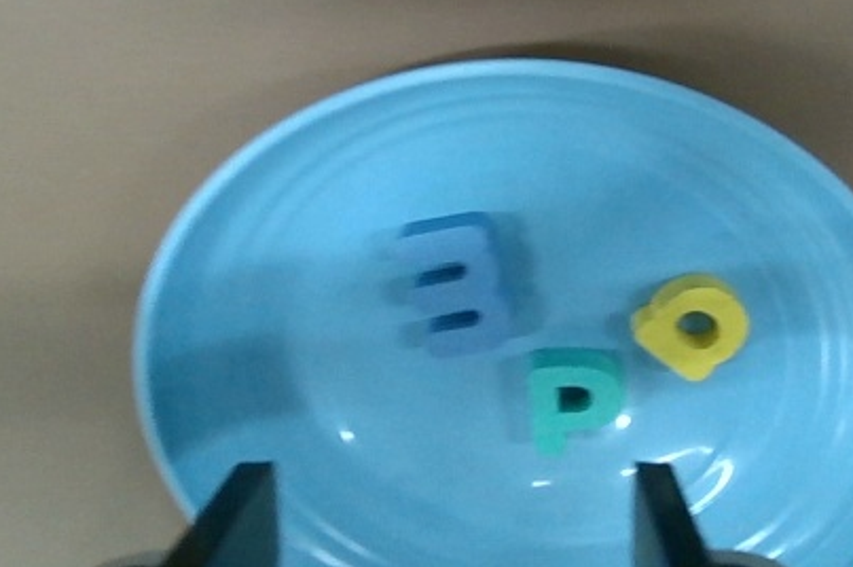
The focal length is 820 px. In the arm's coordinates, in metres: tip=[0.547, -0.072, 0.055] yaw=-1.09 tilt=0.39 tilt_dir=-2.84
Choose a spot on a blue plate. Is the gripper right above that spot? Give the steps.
Blue plate: at (464, 549)
Going straight down, the gripper lands at: (478, 341)
Offset right in the image ≈ -0.007 m
Offset up in the image ≈ -0.075 m
Image right, in the arm's axes = (cos(yaw), sin(yaw)) = (cos(-1.09), sin(-1.09)) = (0.462, -0.887)
Image up, in the arm's axes = (-sin(yaw), cos(yaw)) = (0.887, 0.462)
Move = offset right * image right + offset up * image up = -0.007 * (0.462, -0.887) + (-0.075) * (0.887, 0.462) = (-0.070, -0.028) m
New position = tip + move = (0.547, -0.072) + (-0.070, -0.028) = (0.477, -0.100) m
Distance to move = sqrt((-0.070)^2 + (-0.028)^2) = 0.075 m
Lined up (within 0.02 m)? 0.075 >= 0.02, so no
